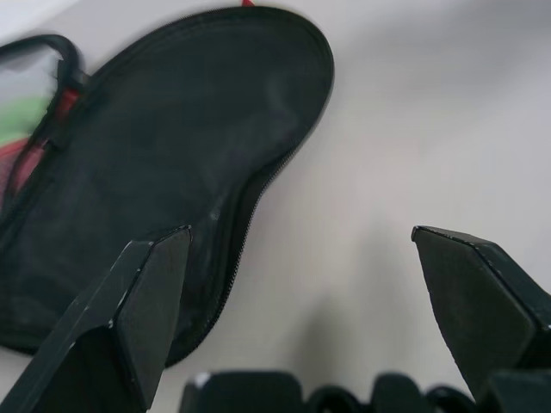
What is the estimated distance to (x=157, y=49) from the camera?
0.278 meters

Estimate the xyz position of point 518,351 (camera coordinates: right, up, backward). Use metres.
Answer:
(0.044, -0.026, -0.061)

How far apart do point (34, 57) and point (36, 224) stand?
0.683ft

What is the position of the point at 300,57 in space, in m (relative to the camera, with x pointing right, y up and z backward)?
(0.017, 0.104, -0.233)

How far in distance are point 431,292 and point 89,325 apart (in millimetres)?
83

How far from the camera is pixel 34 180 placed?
0.729 feet

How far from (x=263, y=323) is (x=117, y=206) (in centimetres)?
11.6

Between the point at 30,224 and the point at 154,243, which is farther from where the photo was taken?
the point at 30,224

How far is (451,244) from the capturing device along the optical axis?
0.084 meters

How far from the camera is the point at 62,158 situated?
0.761 ft

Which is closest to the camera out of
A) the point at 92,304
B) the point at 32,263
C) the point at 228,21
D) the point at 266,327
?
the point at 92,304

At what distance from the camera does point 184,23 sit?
291 mm

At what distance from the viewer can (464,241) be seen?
79mm

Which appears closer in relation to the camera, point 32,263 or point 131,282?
point 131,282

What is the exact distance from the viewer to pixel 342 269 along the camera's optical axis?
14.7 centimetres

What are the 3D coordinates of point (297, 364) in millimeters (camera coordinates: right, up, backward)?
(8, -61, -133)

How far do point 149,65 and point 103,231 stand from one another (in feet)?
0.487

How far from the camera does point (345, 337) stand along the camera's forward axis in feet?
0.435

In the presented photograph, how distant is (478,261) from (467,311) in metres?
0.012

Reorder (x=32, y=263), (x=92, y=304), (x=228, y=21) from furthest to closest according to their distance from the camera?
(x=228, y=21) > (x=32, y=263) > (x=92, y=304)

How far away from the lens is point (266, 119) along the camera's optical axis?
208mm

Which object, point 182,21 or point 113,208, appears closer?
point 113,208

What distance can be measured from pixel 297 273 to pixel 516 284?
0.315ft
